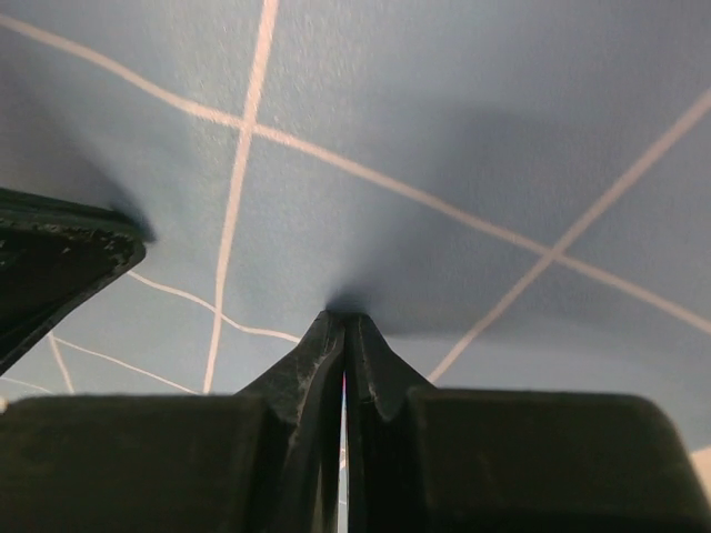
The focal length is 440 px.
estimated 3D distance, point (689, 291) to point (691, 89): 2 inches.
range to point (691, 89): 3 inches.
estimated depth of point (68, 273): 5 inches.
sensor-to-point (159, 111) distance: 4 inches.
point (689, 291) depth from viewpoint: 5 inches.
